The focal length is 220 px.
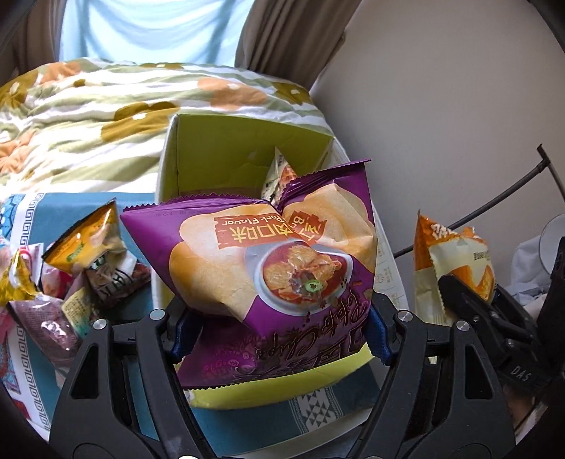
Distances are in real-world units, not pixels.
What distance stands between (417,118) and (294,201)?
2.629ft

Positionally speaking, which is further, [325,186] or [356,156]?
[356,156]

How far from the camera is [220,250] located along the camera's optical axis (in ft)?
0.237

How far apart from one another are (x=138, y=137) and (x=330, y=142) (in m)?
0.561

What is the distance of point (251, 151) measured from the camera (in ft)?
1.028

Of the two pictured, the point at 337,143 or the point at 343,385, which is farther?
the point at 337,143

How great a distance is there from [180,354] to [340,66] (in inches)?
52.45

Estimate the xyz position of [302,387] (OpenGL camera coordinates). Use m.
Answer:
(0.017, -0.138, -0.137)

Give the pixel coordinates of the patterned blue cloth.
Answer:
[71, 201]

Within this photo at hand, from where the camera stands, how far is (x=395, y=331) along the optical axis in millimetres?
69

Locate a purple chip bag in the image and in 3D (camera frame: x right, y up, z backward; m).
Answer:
[268,268], at (-0.005, -0.017, -0.073)

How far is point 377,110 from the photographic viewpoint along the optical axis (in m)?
0.798

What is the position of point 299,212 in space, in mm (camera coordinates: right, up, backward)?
(8, 3, -97)

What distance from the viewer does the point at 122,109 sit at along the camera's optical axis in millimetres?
552

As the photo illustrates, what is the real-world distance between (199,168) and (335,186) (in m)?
0.245

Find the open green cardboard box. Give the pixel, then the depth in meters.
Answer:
[226, 148], 0.291 meters

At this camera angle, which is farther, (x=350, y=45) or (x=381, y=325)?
(x=350, y=45)

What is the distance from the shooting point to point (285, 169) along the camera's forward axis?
29.6cm

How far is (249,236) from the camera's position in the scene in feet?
0.260

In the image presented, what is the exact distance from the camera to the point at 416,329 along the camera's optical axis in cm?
6.3
